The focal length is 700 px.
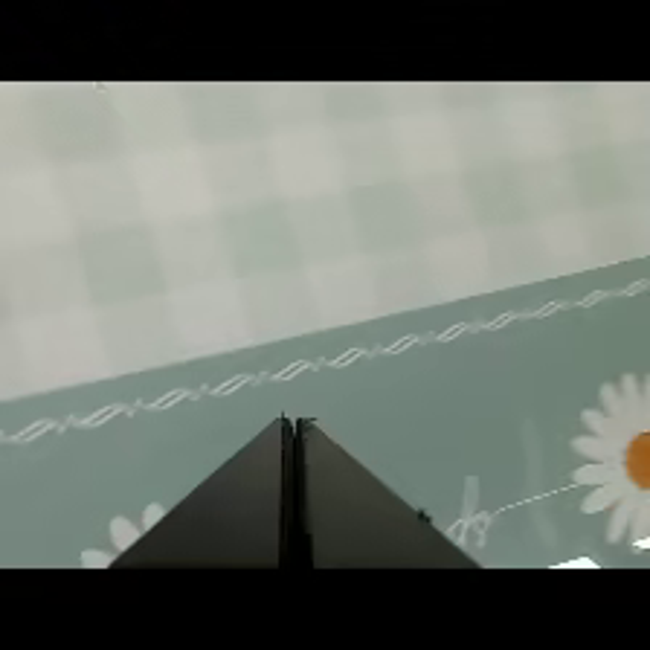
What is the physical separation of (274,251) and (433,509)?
0.582 feet

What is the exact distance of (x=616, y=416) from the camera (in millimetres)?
451

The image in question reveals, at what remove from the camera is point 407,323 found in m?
0.409

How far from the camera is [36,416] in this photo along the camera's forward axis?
1.136 feet

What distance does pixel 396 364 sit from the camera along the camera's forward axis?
40.6cm

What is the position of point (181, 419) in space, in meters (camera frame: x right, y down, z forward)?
(-0.064, 0.044, 0.368)

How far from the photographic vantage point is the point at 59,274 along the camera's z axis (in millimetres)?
348

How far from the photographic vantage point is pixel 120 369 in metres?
0.358

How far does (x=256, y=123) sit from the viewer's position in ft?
1.241

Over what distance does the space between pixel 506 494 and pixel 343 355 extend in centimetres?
13.5

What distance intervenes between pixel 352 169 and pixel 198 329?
0.413 ft

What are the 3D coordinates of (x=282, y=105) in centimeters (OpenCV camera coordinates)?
(-1.1, -12.7, 38.3)

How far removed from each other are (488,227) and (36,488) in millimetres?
293

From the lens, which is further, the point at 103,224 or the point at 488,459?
the point at 488,459

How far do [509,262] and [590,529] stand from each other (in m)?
0.178

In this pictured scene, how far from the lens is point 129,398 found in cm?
36.0

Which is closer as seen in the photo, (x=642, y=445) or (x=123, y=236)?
(x=123, y=236)

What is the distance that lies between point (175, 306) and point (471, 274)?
0.586 ft

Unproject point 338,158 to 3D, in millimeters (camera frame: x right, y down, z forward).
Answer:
(20, -101, 393)

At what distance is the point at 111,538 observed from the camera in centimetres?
35.5

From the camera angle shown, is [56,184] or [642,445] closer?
[56,184]
